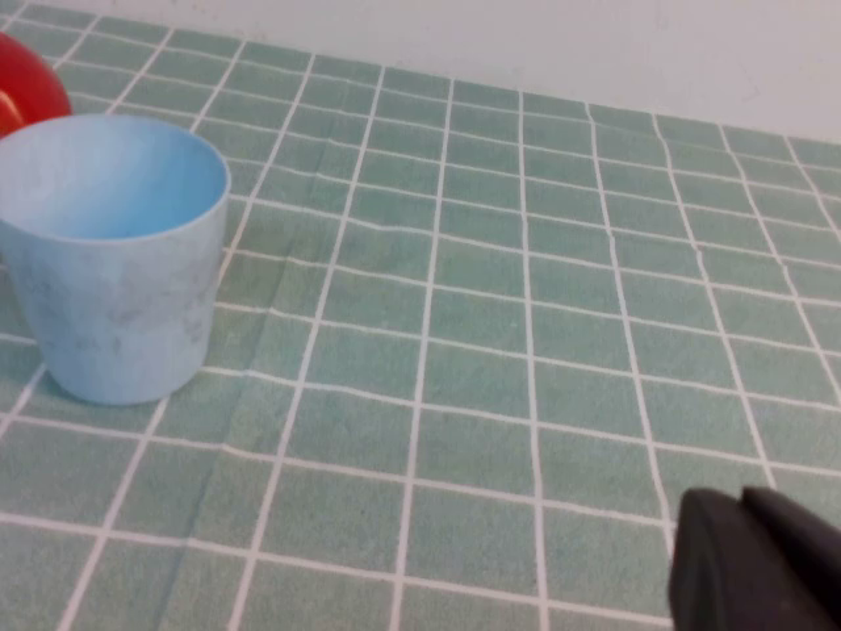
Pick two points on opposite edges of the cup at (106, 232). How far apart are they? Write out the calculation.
Real size ≈ 10.3 cm
Edge pixels: (86, 399), (121, 116)
Apparent size = √((121 − 86)² + (399 − 116)²) = 285 px
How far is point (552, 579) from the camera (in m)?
0.273
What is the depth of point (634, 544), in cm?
29.0
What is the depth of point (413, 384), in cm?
33.0
